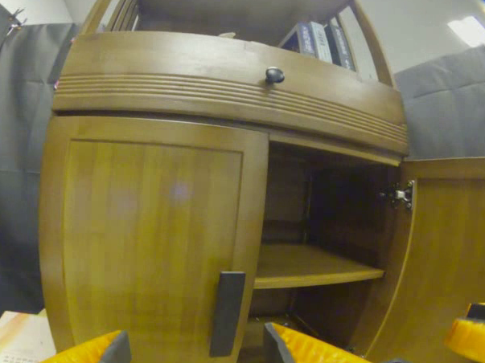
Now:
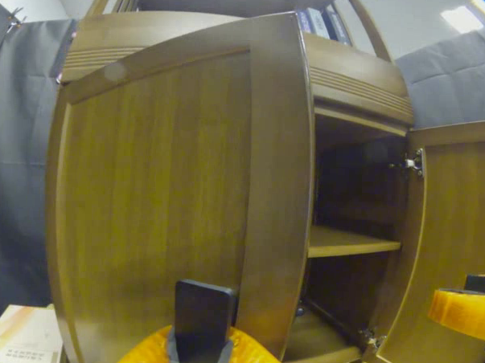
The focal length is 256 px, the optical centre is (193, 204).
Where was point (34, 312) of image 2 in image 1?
[29, 319]
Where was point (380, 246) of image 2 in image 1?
[362, 275]
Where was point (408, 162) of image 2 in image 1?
[399, 193]
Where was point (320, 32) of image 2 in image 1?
[321, 49]
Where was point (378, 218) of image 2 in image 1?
[364, 243]
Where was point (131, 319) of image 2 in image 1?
hidden
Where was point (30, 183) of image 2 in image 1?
[26, 191]
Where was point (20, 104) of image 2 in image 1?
[18, 110]
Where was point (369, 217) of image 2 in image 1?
[356, 241]
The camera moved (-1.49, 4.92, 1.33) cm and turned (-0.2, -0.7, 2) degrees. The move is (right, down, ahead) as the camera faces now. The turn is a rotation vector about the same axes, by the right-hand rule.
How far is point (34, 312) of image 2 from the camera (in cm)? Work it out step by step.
Same point in image 1: (29, 319)
Lens distortion: too large to triangulate
Estimated depth ≈ 52.7 cm
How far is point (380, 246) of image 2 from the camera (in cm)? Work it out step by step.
Same point in image 1: (362, 275)
Lens distortion: too large to triangulate
Estimated depth ≈ 36.0 cm
